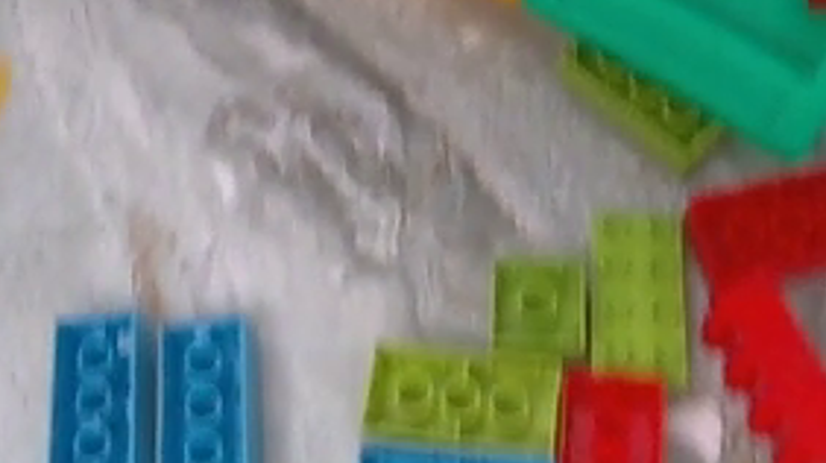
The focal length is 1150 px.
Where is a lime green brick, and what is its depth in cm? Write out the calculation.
Location: (537, 317)
Edge pixels: (493, 309), (587, 309)
Size in the image = 587 - 493 = 94 px
Physical size: about 3.2 cm
Distance = focal length * physical size / size in the image = 1150 * 3.2 / 94 = 39.1 cm
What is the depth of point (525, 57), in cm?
46.2
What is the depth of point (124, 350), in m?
0.413
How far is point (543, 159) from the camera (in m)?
0.439
